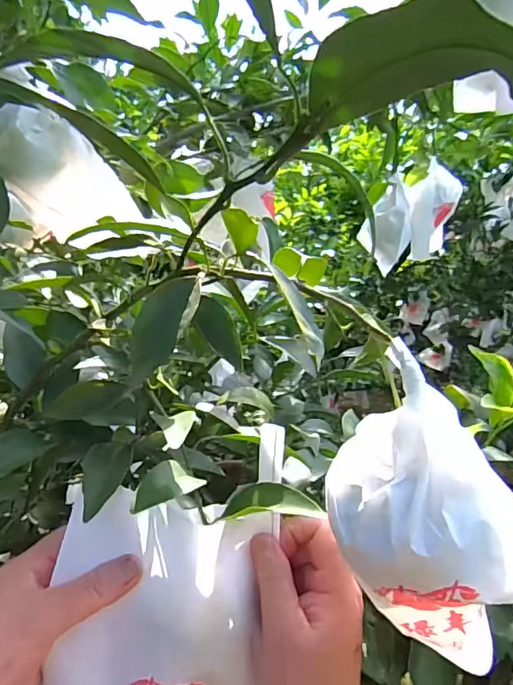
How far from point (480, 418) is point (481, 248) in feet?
4.849

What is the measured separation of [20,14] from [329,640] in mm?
448

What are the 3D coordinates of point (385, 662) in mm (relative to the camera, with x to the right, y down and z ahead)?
(86, 212, 329)

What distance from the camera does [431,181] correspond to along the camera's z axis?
0.827 meters

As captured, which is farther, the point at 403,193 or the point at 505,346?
the point at 505,346

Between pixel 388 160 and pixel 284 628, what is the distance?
0.744m

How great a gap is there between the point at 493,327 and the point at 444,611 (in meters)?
2.326

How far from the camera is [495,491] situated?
0.227 m

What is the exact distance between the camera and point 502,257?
164.2 centimetres

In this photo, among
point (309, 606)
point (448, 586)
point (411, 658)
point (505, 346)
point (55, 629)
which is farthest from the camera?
point (505, 346)

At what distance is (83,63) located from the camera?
0.420 meters

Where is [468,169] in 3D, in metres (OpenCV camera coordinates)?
(0.663, -0.543, 1.552)

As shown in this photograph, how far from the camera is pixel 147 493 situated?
248mm

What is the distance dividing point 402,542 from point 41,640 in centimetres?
18.7

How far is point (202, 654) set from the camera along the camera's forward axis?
26.5 cm

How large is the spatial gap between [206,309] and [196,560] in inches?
5.18

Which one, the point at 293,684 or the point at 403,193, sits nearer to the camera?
the point at 293,684

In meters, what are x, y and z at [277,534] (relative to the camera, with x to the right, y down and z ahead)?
(0.013, 0.115, 0.298)

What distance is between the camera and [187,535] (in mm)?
259

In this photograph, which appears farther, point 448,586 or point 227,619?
point 227,619

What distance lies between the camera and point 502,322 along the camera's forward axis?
2.305m

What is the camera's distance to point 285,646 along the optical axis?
0.268 meters

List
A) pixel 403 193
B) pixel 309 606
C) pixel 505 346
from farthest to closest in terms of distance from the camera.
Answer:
pixel 505 346
pixel 403 193
pixel 309 606
